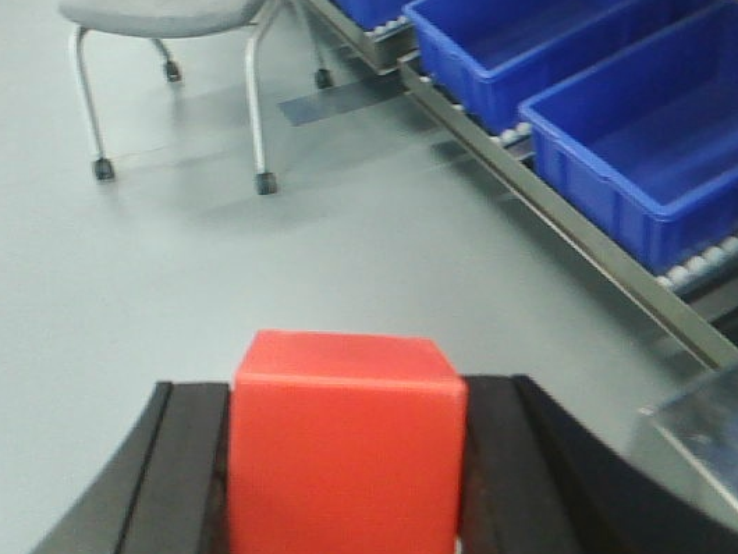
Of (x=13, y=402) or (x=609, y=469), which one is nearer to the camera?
(x=609, y=469)

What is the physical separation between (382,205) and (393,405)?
1466 millimetres

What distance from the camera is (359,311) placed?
4.445 ft

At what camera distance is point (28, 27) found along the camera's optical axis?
90.59 inches

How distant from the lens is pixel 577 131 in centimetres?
122.9

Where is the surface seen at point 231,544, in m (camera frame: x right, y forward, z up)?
(-0.021, 0.106, -0.040)

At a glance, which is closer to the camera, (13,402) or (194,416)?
(194,416)

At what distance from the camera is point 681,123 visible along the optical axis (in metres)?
1.246

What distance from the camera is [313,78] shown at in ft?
6.350

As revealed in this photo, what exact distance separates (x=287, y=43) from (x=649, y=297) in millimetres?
1416

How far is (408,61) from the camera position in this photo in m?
1.556

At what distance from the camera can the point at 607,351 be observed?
4.120 ft

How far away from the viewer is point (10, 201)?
5.411ft

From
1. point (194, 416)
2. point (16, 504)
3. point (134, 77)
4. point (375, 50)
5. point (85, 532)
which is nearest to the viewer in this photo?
point (85, 532)

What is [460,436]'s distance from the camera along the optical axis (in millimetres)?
104

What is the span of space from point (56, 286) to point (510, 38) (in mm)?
1117

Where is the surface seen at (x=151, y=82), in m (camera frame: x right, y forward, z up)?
(-0.643, 1.988, 0.574)

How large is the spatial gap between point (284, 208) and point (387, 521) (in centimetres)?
149.2

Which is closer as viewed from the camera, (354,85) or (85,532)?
(85,532)

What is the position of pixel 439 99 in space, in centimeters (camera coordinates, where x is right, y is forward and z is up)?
(15.1, 146.8, 38.2)

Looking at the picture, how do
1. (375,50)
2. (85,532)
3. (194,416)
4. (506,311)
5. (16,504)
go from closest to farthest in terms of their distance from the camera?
(85,532)
(194,416)
(16,504)
(506,311)
(375,50)

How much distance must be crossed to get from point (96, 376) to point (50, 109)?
1.007m

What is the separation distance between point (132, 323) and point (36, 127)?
83.9cm
